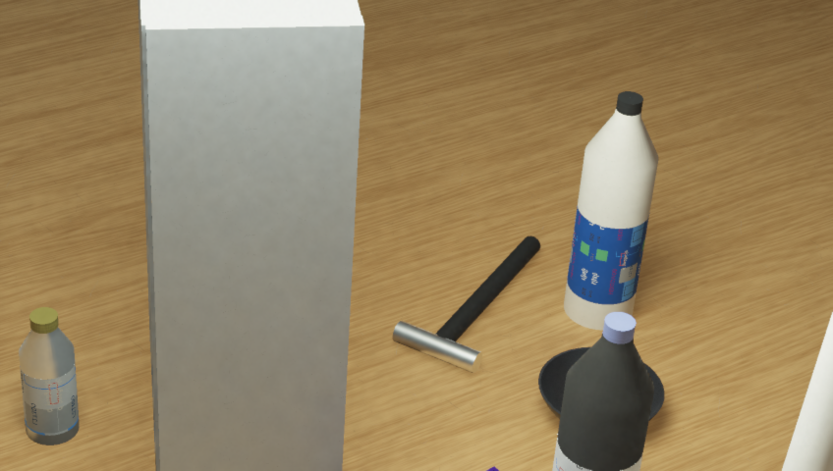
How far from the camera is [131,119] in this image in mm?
2492

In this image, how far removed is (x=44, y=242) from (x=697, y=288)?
0.85 m

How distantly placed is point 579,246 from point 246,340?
607 mm

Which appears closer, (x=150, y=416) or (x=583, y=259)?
(x=150, y=416)

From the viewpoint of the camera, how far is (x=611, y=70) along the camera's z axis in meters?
2.70

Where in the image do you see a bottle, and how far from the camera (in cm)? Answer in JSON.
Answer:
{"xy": [611, 217], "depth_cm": 205.4}

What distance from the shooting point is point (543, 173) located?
2441mm

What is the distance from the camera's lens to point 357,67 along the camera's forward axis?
1.47 metres

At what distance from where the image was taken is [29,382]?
187.0 cm

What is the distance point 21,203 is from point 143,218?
0.17 m

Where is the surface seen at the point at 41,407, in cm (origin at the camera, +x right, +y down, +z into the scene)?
(-41.1, 18.9, 188.6)

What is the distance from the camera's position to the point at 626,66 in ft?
8.90

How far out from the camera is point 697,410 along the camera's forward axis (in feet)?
6.68

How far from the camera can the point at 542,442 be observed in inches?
77.67

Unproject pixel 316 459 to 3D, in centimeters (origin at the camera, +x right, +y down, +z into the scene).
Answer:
(-10.0, 22.5, 172.6)

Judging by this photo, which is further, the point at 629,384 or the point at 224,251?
the point at 629,384

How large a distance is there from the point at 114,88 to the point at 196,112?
1123mm

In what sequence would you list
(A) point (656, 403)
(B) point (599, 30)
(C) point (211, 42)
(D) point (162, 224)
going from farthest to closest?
(B) point (599, 30) → (A) point (656, 403) → (D) point (162, 224) → (C) point (211, 42)
